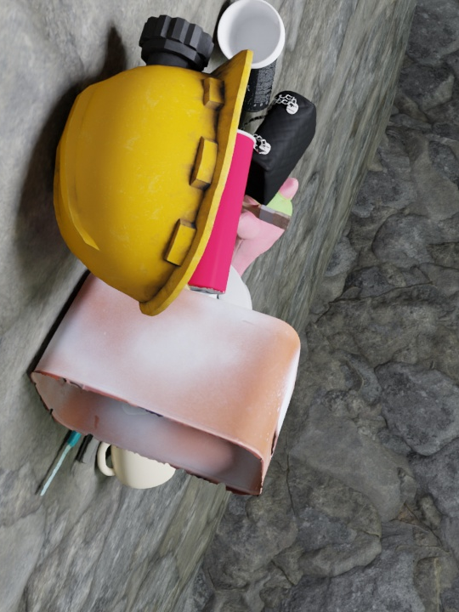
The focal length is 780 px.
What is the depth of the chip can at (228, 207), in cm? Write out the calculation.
Opposite edges: (253, 139), (203, 292)
Physical size across the line of sight: about 22.3 cm
Apparent size = sqrt((253 - 203)^2 + (292 - 139)^2) = 161 px
Distance = focal length * physical size / apparent size = 780 * 22.3 / 161 = 108.0 cm
